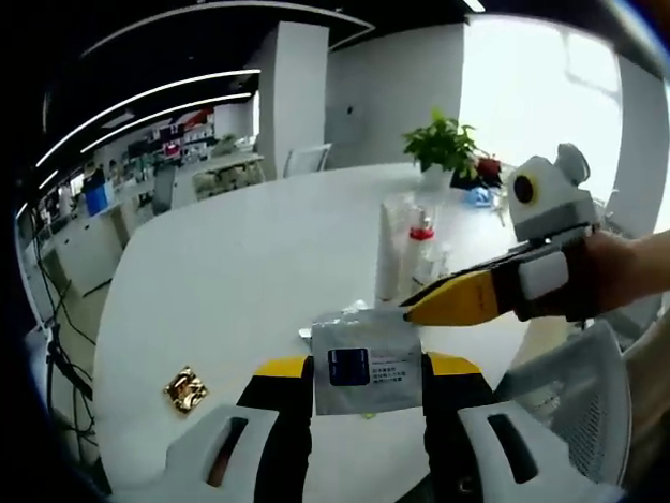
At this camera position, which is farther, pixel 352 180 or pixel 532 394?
pixel 352 180

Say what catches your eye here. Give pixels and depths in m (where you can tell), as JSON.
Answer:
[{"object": "potted plant", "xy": [445, 141], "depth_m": 0.834}, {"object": "white table", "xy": [241, 265], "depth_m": 0.471}, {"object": "white sachet", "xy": [359, 344], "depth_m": 0.123}, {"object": "white mesh chair", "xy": [564, 393]}]

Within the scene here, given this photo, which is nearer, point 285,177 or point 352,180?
point 352,180

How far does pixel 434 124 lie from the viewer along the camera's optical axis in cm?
86.5

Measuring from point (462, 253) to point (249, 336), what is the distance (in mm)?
489

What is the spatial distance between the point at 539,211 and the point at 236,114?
587.3cm

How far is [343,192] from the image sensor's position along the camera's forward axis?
88.7 cm

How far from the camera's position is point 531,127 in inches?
50.31

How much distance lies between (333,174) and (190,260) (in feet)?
2.961

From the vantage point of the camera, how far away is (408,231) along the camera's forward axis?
287mm

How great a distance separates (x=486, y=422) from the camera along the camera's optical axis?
41 mm

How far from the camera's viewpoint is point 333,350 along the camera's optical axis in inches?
4.82

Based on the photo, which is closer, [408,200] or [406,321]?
[406,321]

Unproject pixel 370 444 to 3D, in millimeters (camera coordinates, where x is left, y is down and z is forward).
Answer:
(-31, 206, 175)

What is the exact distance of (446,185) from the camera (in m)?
0.938

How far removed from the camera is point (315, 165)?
4.708 ft

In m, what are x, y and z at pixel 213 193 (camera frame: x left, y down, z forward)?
(2.142, -1.012, 3.484)

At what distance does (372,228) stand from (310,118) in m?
2.553
